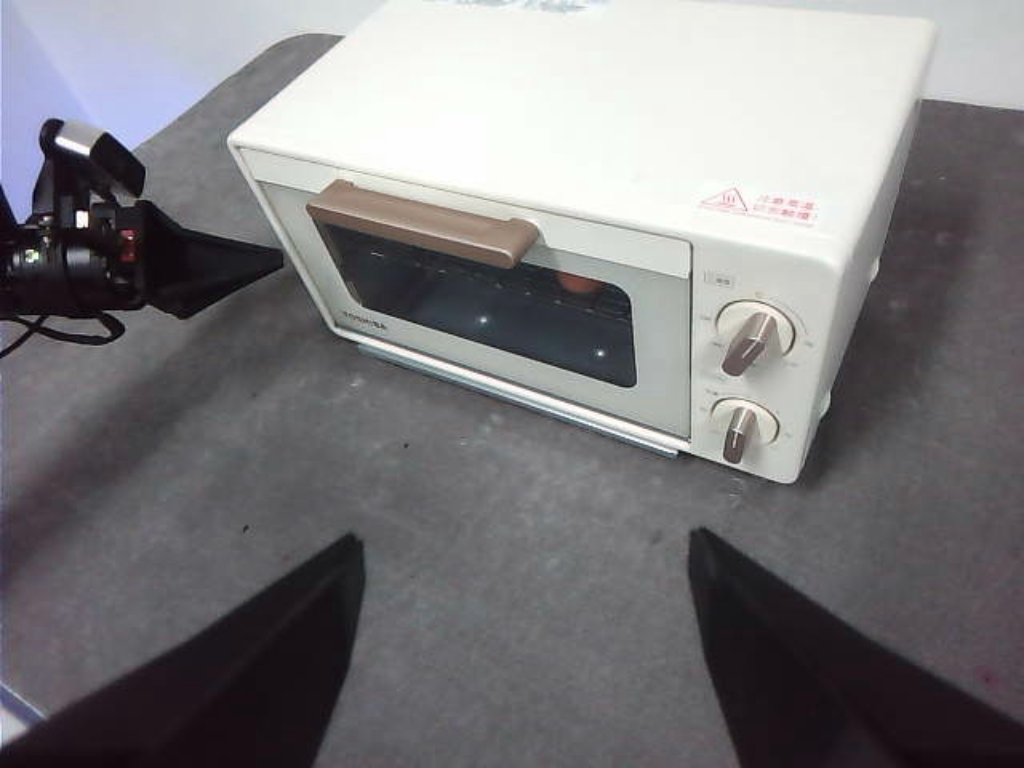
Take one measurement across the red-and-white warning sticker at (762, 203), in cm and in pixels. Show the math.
Physical span ≈ 5.2 cm
Edge pixels: (701, 194), (820, 213)
Span in pixels = sqrt((820 - 701)^2 + (213 - 194)^2) = 121 px
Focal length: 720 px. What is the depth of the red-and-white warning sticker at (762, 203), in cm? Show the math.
Depth = focal length * physical span / span in pixels = 720 * 5.2 / 121 = 30.9 cm
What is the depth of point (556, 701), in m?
0.40
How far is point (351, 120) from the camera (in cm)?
42.3
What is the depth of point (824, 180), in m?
0.33
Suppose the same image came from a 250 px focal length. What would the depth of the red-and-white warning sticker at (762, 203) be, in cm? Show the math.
Depth = focal length * physical span / span in pixels = 250 * 5.2 / 121 = 10.7 cm
